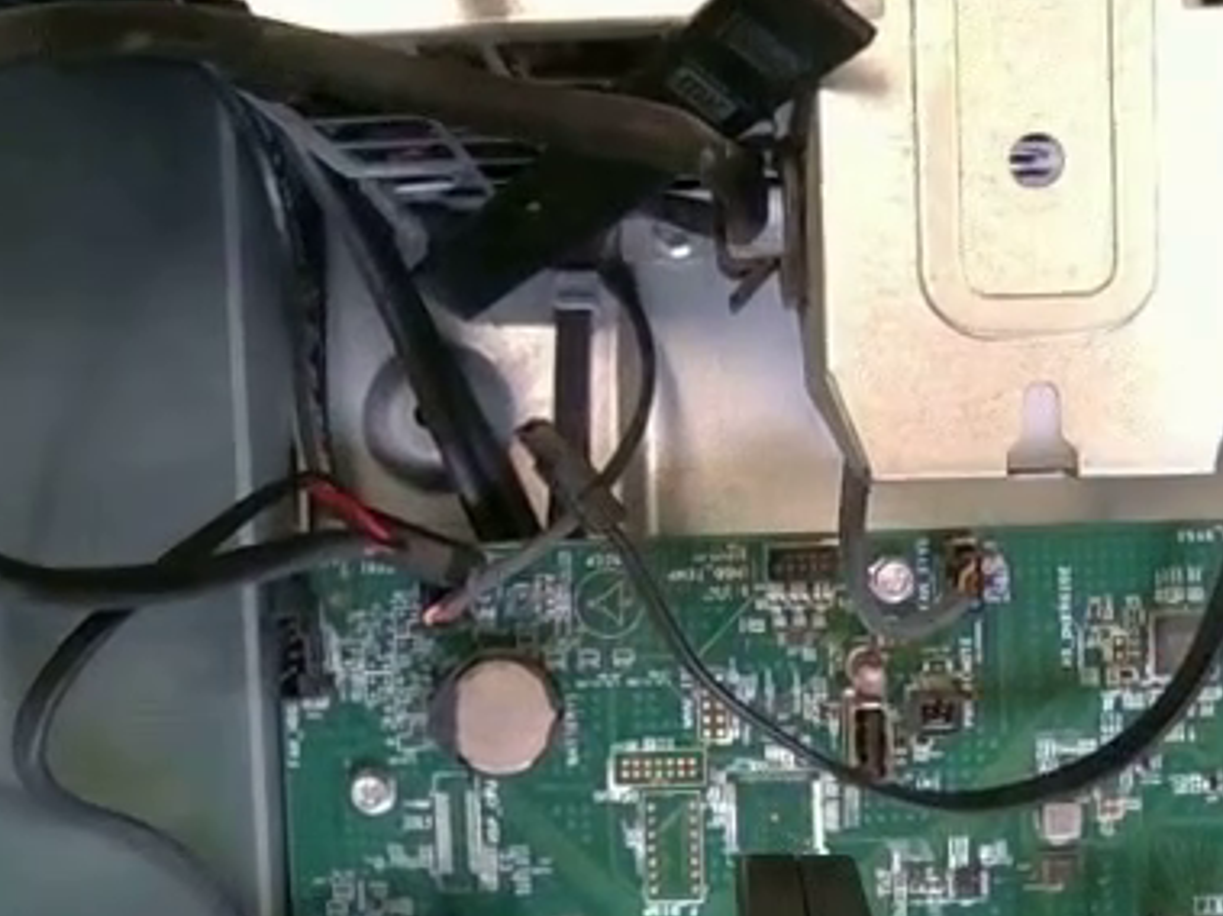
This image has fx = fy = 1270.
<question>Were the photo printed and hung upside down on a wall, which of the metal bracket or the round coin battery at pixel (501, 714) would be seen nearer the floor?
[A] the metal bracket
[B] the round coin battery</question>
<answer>A</answer>
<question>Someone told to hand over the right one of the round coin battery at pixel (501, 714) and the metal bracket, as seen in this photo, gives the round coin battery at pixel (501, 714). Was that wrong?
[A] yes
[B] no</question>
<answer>A</answer>
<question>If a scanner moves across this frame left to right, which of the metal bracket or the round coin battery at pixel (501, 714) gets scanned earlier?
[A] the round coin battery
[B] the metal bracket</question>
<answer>A</answer>
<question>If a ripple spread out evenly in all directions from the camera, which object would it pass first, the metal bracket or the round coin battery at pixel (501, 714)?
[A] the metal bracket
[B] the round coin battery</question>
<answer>A</answer>
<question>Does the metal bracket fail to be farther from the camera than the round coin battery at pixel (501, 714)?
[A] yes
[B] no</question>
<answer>A</answer>
